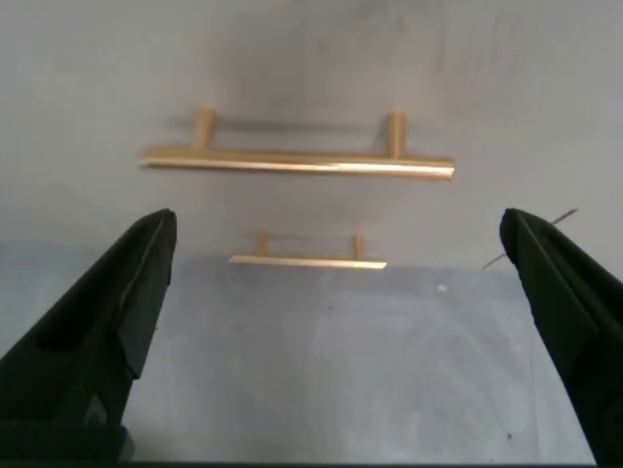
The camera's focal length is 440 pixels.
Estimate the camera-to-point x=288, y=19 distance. 0.168 metres.
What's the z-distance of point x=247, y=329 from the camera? 0.654 metres.
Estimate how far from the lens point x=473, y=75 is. 0.192 metres.
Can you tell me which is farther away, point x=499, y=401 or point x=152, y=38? Point x=499, y=401.
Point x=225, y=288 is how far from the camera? 0.675 metres.
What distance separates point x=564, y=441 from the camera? 0.590 metres.
